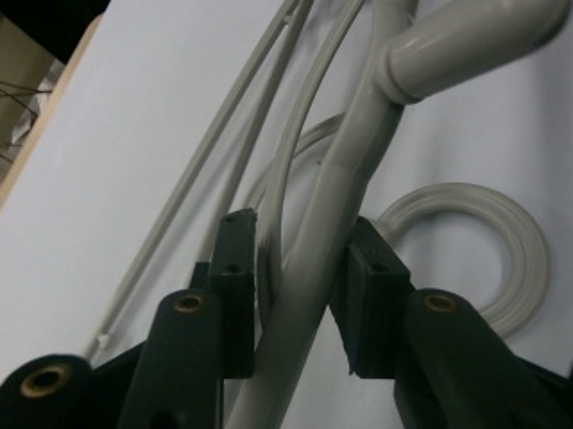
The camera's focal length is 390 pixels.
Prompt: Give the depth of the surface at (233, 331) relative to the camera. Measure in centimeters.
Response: Approx. 7.8 cm.

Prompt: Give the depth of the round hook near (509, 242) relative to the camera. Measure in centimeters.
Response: Approx. 15.0 cm.

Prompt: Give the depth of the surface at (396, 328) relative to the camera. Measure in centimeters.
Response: Approx. 7.8 cm.

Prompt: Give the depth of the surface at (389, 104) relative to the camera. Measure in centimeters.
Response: Approx. 8.1 cm.

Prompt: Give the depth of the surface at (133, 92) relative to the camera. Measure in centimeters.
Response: Approx. 36.2 cm.

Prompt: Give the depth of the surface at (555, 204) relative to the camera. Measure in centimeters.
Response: Approx. 15.4 cm.

